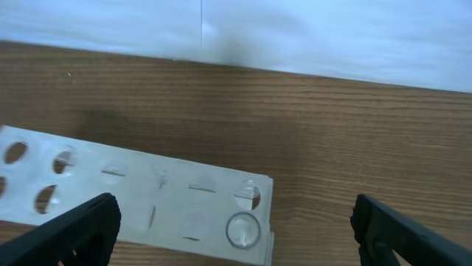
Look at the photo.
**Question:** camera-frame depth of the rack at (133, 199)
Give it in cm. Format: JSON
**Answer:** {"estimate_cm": 15.1}

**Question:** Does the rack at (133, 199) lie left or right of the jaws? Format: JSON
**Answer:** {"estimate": "left"}

